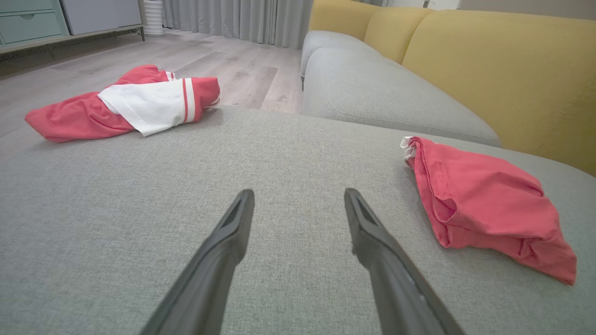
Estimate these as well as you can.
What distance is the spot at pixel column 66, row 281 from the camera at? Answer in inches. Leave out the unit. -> 6.0
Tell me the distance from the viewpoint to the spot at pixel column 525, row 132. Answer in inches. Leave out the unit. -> 25.2
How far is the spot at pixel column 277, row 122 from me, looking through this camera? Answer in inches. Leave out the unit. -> 15.4
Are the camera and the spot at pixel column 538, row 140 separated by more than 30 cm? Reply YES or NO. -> YES
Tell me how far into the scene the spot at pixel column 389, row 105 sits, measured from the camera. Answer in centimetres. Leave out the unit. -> 64.2
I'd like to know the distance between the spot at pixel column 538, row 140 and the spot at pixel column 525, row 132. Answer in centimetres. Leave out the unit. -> 3.9
